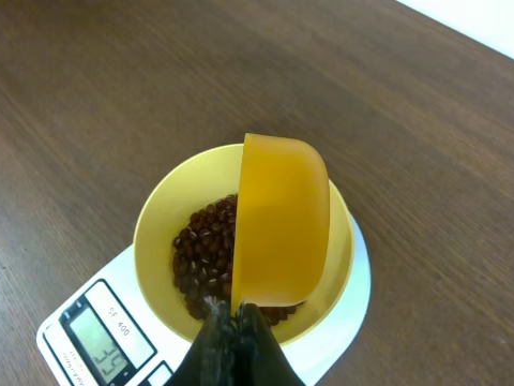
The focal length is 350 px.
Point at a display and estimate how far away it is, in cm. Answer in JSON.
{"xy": [106, 355], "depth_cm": 22.6}
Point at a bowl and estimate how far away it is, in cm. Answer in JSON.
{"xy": [201, 180], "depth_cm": 22.6}
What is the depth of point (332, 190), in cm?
19.8
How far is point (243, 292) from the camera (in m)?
0.104
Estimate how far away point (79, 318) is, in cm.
23.8
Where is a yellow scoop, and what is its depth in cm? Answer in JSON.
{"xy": [282, 212], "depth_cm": 10.7}
